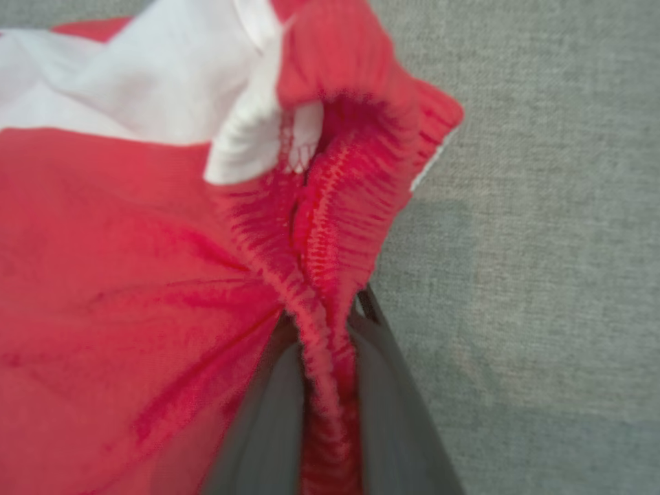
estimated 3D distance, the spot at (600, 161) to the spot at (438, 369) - 2.9 inches
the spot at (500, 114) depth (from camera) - 3.7 inches
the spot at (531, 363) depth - 3.8 inches
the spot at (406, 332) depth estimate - 3.9 inches
